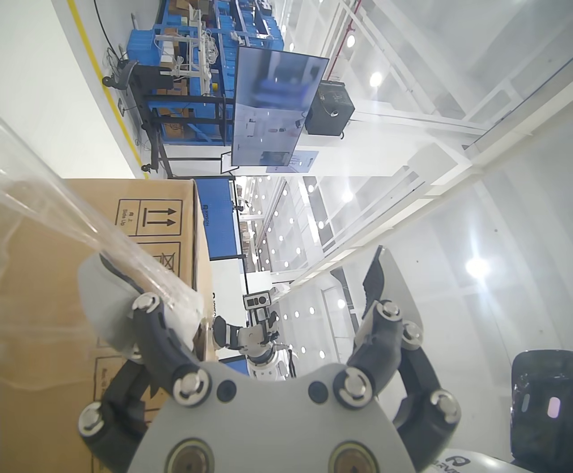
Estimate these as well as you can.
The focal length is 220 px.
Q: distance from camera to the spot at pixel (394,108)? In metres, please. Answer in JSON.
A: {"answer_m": 3.95}
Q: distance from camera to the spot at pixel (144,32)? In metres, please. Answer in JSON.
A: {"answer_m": 2.08}
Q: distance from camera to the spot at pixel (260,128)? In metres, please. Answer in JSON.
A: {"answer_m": 2.45}
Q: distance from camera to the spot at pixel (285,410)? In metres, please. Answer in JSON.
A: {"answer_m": 0.05}
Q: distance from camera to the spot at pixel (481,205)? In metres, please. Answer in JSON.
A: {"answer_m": 3.62}
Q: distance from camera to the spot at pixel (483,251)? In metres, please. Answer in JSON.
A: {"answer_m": 3.58}
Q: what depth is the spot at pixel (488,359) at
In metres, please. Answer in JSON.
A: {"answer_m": 3.40}
